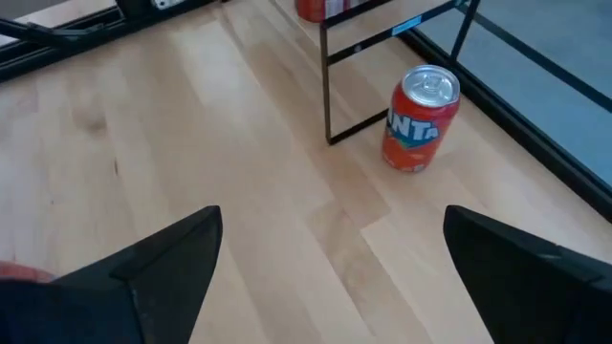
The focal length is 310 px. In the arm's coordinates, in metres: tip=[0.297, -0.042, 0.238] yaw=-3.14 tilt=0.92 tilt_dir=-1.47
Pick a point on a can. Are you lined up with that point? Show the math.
Can: pixel (424, 108)
Spot straight below the gripper: (344, 315)
Gap right in the image ≈ 0.085 m
Gap up in the image ≈ 0.165 m
Image right, in the arm's axes = (cos(yaw), sin(yaw)) = (cos(-3.14), sin(-3.14)) = (-1.000, -0.002)
Image up, in the arm's axes = (-sin(yaw), cos(yaw)) = (0.002, -1.000)
Move = gap right · image right + gap up · image up = 0.085 · (-1.000, -0.002) + 0.165 · (0.002, -1.000) = (-0.085, -0.165) m
Target = tip + move = (0.297, -0.042) + (-0.085, -0.165) = (0.212, -0.207) m
Distance to move = √((-0.085)² + (-0.165)²) = 0.186 m
Lined up (within 0.02 m)? 0.186 ≥ 0.02, so no
